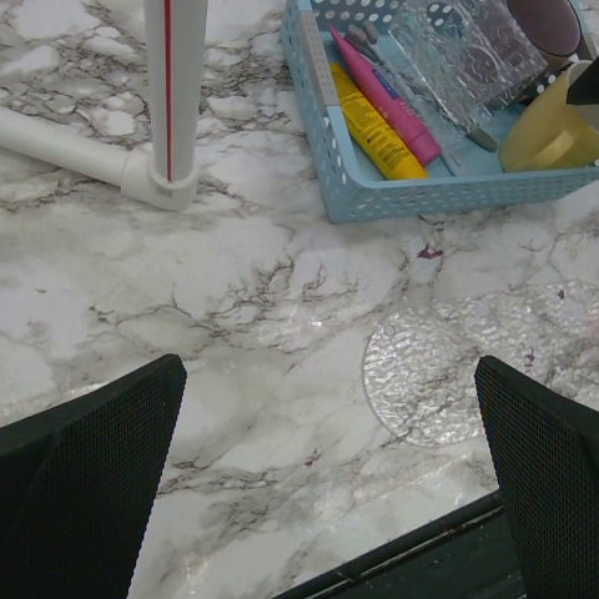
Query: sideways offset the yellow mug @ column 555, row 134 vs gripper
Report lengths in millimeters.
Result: Right 181 millimeters.
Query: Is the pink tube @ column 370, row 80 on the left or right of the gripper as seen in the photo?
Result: Right.
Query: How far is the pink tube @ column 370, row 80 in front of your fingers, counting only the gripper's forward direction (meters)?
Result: 0.344 meters.
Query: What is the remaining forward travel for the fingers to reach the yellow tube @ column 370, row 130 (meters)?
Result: 0.302 meters.
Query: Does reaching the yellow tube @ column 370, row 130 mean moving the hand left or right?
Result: Right.
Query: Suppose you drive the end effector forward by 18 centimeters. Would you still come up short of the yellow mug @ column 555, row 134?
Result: Yep.
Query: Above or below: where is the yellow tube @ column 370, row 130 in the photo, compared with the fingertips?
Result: Above.
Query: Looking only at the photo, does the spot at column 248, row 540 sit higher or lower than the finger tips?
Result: Lower.
